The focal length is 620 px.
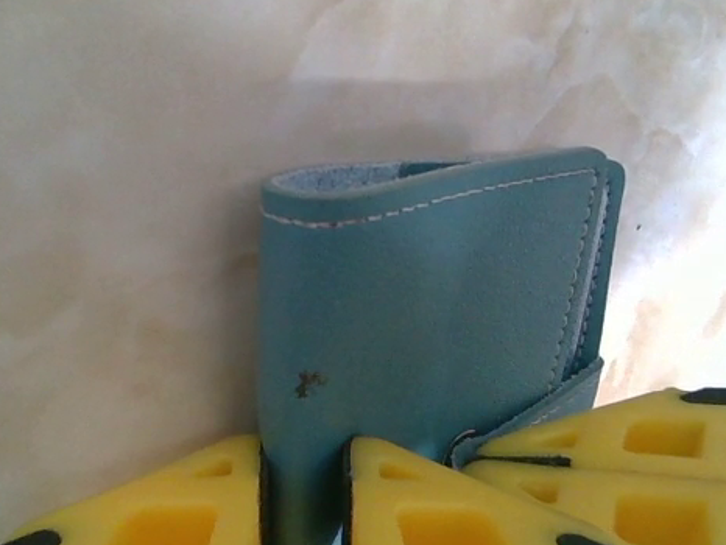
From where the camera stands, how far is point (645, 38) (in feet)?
0.43

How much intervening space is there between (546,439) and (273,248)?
0.06 metres

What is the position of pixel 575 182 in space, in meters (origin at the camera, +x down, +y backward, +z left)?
(-0.016, -0.109, -0.037)

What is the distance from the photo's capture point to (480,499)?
0.07 m

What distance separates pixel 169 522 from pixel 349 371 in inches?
1.17

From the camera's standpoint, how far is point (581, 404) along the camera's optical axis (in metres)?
0.14

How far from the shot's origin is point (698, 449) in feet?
0.31

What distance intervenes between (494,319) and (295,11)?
0.06 meters

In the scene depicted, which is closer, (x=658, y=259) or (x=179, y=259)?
(x=179, y=259)

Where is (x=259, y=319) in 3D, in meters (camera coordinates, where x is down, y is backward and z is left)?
(0.006, -0.081, 0.014)

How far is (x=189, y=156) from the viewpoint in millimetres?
73

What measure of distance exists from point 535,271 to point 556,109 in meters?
0.03

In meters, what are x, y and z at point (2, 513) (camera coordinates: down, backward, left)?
(0.030, -0.073, 0.045)

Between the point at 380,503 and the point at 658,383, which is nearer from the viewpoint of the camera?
the point at 380,503

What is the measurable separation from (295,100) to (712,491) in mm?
74

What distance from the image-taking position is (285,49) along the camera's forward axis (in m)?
0.08

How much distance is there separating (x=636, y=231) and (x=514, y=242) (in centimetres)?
7.3

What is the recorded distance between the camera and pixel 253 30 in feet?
0.24

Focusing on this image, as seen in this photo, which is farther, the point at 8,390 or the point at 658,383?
the point at 658,383

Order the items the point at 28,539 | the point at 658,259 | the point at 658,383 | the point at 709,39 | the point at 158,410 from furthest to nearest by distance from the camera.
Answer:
1. the point at 658,383
2. the point at 658,259
3. the point at 709,39
4. the point at 158,410
5. the point at 28,539

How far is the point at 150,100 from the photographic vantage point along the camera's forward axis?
0.222 ft

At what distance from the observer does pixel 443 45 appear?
9.5 centimetres

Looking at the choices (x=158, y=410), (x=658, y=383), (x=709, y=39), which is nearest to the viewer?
(x=158, y=410)
